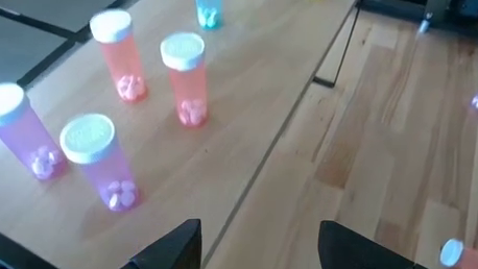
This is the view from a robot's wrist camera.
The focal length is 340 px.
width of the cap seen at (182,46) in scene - 0.025m.
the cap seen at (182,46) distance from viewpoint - 0.202m.
